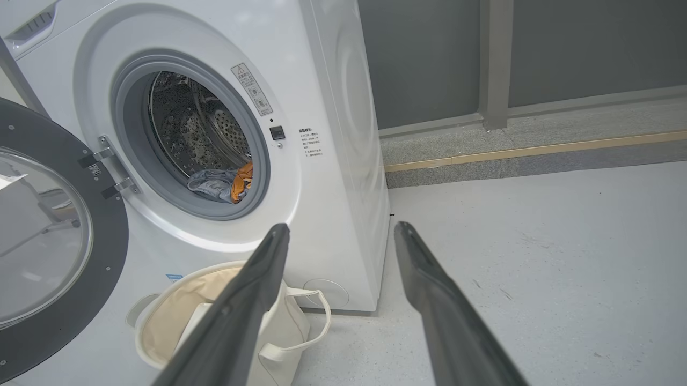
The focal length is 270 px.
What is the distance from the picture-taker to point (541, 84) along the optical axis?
1071 millimetres

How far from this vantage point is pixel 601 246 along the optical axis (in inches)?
25.13

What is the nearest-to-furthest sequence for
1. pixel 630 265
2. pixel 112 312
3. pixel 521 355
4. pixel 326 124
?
1. pixel 326 124
2. pixel 521 355
3. pixel 630 265
4. pixel 112 312

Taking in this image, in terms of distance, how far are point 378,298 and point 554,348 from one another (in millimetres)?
361

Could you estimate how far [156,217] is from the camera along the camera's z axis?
0.625m

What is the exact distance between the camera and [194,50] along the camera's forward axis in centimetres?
40.4

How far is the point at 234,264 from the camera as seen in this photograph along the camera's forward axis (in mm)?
606

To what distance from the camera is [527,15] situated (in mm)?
959

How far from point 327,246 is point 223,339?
18.58 inches

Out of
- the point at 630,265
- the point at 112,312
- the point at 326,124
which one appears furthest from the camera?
the point at 112,312

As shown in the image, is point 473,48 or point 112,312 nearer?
point 112,312

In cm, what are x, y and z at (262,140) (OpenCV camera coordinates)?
(-13.8, -9.0, 46.0)

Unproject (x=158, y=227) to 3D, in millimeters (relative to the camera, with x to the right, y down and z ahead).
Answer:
(-438, 83, 625)

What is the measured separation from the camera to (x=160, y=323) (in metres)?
0.544

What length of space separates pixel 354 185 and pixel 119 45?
1.524ft

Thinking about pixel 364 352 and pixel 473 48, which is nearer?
pixel 364 352

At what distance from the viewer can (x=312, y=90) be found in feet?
1.239

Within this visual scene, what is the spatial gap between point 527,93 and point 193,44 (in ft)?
4.092

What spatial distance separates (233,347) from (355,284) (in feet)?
1.755

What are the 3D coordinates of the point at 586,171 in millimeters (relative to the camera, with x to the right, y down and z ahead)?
(869, -73, 912)

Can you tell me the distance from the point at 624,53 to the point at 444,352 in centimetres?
149.7

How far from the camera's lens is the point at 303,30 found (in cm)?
34.3

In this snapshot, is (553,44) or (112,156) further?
(553,44)
